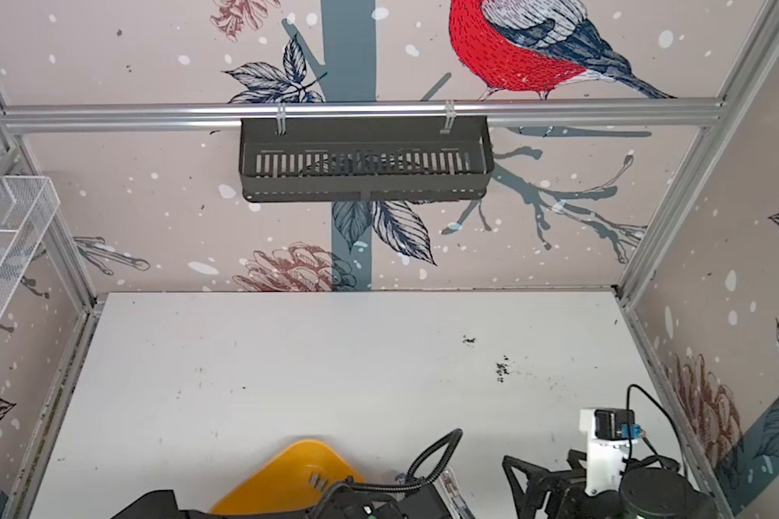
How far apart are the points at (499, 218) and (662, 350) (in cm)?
42.9
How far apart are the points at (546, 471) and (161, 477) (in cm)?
65.0
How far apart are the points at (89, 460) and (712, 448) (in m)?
1.10
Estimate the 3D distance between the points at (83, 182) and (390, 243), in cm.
61.3
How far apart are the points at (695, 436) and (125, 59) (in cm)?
118.9
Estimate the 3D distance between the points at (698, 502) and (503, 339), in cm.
69.1
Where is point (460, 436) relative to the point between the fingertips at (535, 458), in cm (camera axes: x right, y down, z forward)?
-9.5, -2.9, -1.0
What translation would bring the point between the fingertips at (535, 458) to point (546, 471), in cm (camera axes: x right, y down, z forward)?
-2.5, -0.7, -10.1
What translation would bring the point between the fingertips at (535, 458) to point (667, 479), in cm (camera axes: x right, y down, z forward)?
4.6, -2.2, -19.8
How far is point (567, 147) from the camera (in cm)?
102.0
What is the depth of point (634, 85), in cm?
93.4
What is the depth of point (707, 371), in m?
1.01
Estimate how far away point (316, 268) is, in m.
1.23
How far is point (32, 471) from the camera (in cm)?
103.0
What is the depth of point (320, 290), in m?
1.28
